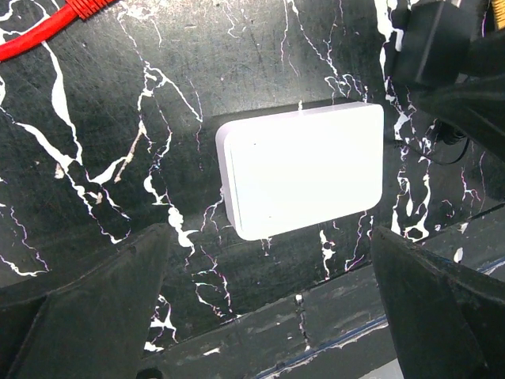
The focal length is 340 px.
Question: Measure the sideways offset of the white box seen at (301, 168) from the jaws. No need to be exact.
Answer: right 2 centimeters

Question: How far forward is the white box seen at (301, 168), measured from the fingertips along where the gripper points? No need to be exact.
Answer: around 6 centimeters

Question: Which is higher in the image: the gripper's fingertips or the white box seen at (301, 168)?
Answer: the white box seen at (301, 168)

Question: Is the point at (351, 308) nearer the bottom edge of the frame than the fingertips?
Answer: yes

